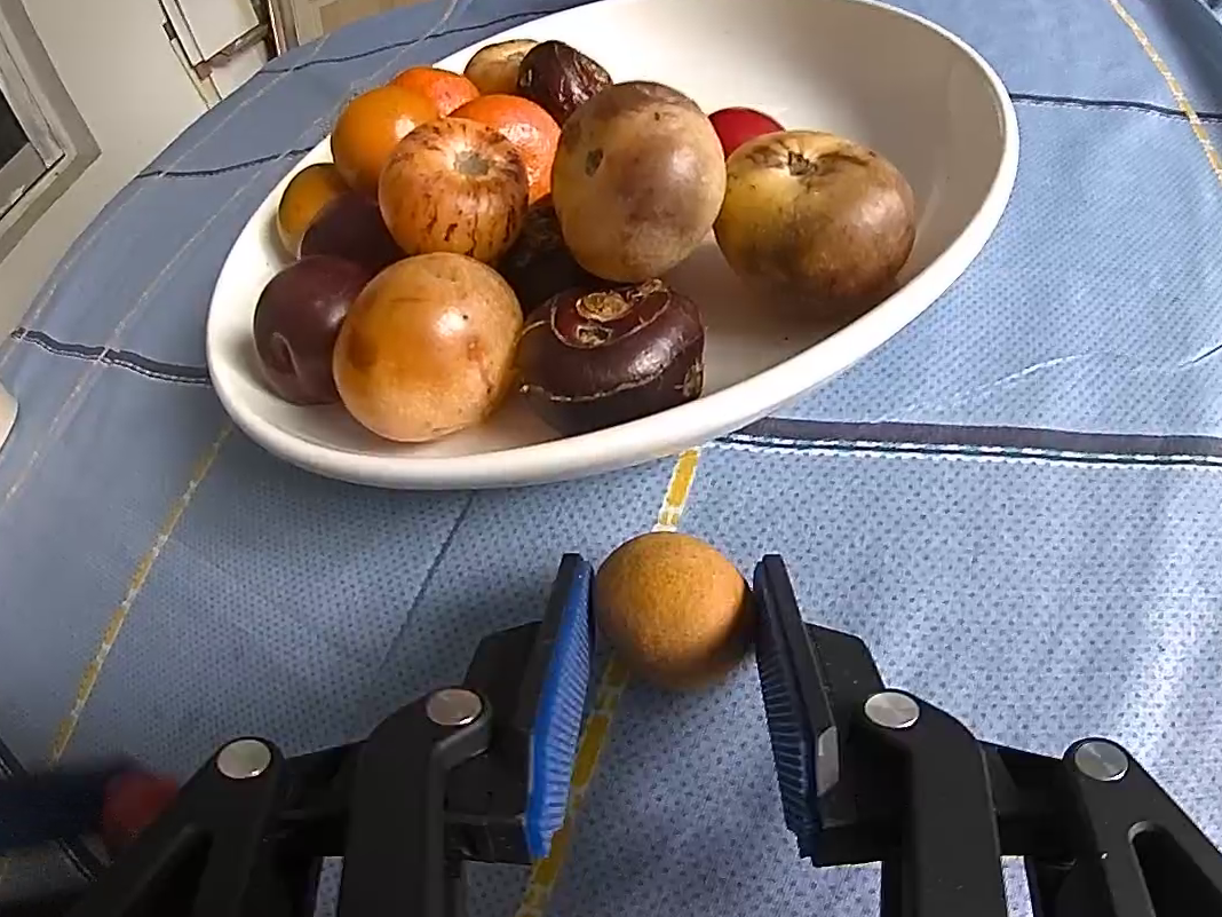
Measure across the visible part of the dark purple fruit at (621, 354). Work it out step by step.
Actual size ≈ 3.8 cm
Opposite edges: (518, 368), (703, 344)
Apparent size = sqrt((703 - 518)^2 + (368 - 344)^2) = 187 px
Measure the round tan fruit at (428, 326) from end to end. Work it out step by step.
Actual size ≈ 4.0 cm
Opposite edges: (415, 441), (437, 253)
Apparent size = sqrt((437 - 415)^2 + (441 - 253)^2) = 189 px
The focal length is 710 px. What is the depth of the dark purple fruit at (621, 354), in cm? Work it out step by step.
Distance from the camera = focal length * actual size / apparent size = 710 * 3.8 / 187 = 14.4 cm
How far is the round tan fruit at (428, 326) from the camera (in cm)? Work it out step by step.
Distance from the camera = focal length * actual size / apparent size = 710 * 4.0 / 189 = 15.0 cm
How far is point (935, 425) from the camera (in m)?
0.149
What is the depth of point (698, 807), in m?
0.108
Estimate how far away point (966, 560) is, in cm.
12.7
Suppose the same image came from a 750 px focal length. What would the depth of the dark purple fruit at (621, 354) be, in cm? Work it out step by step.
Distance from the camera = focal length * actual size / apparent size = 750 * 3.8 / 187 = 15.2 cm
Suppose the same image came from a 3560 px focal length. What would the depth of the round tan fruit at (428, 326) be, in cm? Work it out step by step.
Distance from the camera = focal length * actual size / apparent size = 3560 * 4.0 / 189 = 75.3 cm
